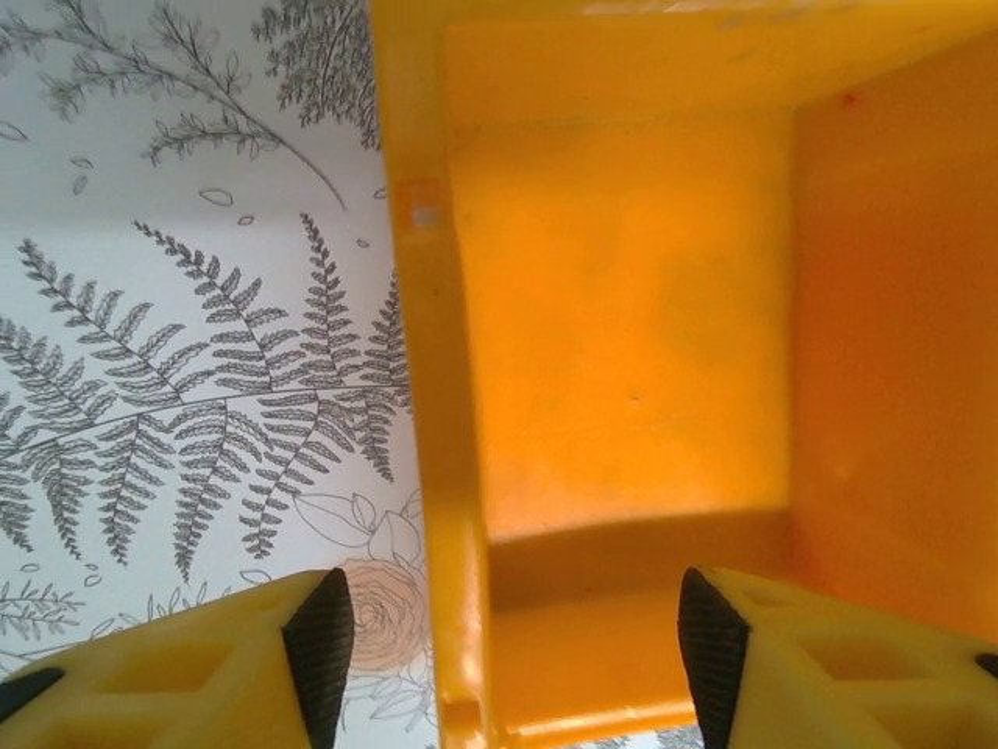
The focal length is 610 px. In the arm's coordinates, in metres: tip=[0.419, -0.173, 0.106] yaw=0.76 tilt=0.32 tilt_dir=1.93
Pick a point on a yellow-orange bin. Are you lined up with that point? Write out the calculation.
Yellow-orange bin: at (697, 225)
Spot straight below the gripper: (475, 449)
Error right in the image ~ 0.065 m
Error up in the image ~ 0.064 m
Image right, in the arm's axes = (cos(yaw), sin(yaw)) = (cos(0.76), sin(0.76)) = (0.725, 0.689)
Image up, in the arm's axes = (-sin(yaw), cos(yaw)) = (-0.689, 0.725)
Move = error right * image right + error up * image up = 0.065 * (0.725, 0.689) + 0.064 * (-0.689, 0.725) = (0.003, 0.091) m
Goal = tip + move = (0.419, -0.173) + (0.003, 0.091) = (0.422, -0.082) m
Length of the move = sqrt(0.003**2 + 0.091**2) = 0.091 m
Lined up (within 0.02 m)? 0.091 >= 0.02, so no
